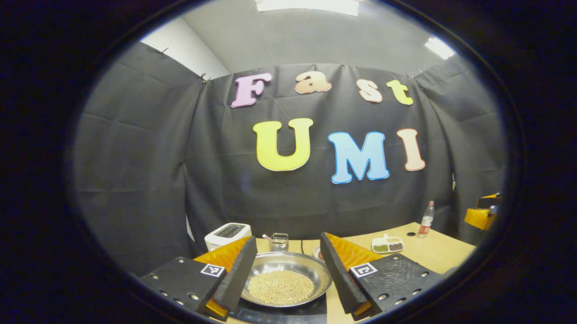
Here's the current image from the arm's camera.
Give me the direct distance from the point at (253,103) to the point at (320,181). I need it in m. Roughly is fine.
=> ~0.72 metres
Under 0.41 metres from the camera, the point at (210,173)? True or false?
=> false
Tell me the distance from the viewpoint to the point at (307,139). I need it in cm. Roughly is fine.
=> ~81 centimetres
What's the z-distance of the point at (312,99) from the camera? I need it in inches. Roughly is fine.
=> ~34 inches
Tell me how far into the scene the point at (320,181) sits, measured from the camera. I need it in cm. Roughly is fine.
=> ~78 centimetres
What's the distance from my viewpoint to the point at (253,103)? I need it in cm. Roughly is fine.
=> ~91 centimetres
